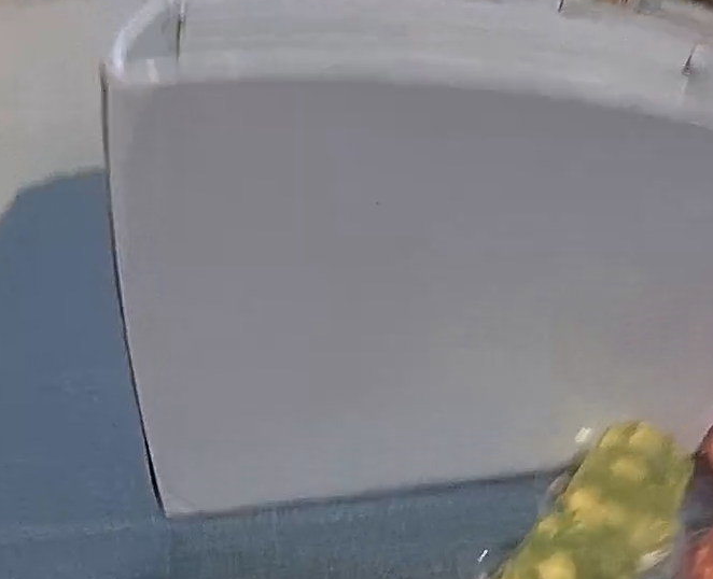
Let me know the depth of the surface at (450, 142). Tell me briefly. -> The z-distance from the camera to the surface at (450, 142) is 132 millimeters.
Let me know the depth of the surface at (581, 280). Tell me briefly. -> The z-distance from the camera to the surface at (581, 280) is 156 millimeters.
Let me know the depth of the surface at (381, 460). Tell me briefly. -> The z-distance from the camera to the surface at (381, 460) is 176 millimeters.
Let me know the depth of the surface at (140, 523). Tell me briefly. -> The z-distance from the camera to the surface at (140, 523) is 170 millimeters.
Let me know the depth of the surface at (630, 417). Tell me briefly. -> The z-distance from the camera to the surface at (630, 417) is 188 millimeters.
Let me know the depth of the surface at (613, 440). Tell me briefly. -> The z-distance from the camera to the surface at (613, 440) is 170 millimeters.
